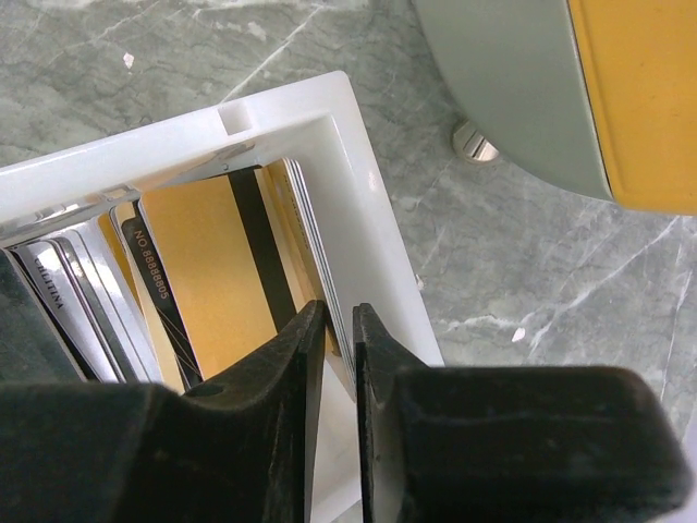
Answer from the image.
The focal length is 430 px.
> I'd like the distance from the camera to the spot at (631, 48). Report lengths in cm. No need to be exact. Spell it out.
twelve centimetres
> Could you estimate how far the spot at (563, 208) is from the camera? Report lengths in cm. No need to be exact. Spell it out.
twenty-six centimetres
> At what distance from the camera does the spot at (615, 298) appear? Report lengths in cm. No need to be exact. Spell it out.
twenty-nine centimetres
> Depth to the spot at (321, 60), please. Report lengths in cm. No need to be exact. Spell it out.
twenty centimetres
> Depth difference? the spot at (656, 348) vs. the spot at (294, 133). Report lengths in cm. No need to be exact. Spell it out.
eighteen centimetres
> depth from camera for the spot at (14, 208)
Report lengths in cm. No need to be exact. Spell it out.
nine centimetres
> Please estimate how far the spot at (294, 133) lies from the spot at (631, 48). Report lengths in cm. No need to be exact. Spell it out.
ten centimetres
